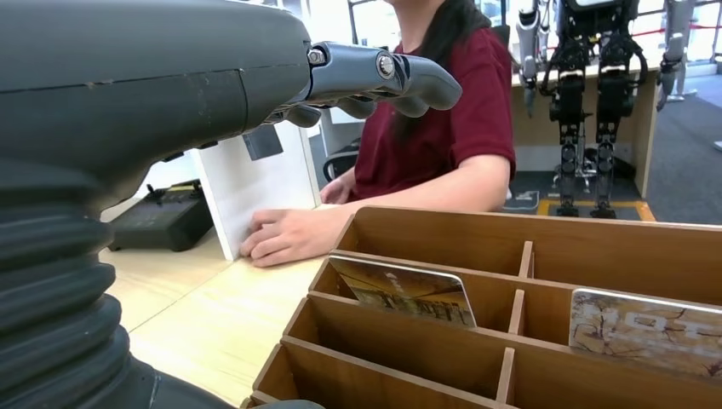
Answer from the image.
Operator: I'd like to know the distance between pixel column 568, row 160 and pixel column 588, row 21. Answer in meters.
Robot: Approximately 0.673 m.
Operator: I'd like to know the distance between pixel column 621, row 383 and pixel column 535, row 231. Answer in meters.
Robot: Approximately 0.066 m.
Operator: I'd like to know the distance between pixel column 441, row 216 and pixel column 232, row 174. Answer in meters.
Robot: Approximately 0.356 m.
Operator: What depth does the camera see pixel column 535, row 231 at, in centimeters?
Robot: Its depth is about 16.7 cm.
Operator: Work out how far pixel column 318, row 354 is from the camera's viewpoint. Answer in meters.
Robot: Estimated at 0.160 m.
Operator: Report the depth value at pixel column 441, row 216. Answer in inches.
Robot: I'd estimate 7.4 in.
